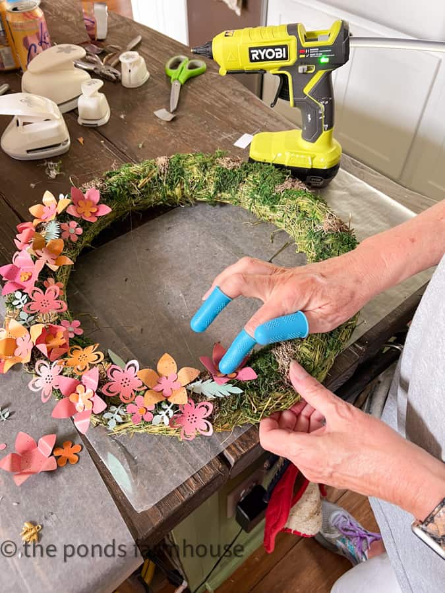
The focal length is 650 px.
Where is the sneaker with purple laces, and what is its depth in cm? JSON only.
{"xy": [345, 534], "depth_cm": 113.1}
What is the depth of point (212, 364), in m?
0.725
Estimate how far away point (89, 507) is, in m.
0.671
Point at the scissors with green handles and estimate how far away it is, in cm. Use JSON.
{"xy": [181, 75], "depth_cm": 115.8}
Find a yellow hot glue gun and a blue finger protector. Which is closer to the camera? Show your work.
Yellow hot glue gun: pixel (295, 87), depth ~ 89.4 cm
Blue finger protector: pixel (283, 329), depth ~ 69.5 cm
Comparison: 69.5 < 89.4
Closer to the camera: blue finger protector
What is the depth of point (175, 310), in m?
0.813
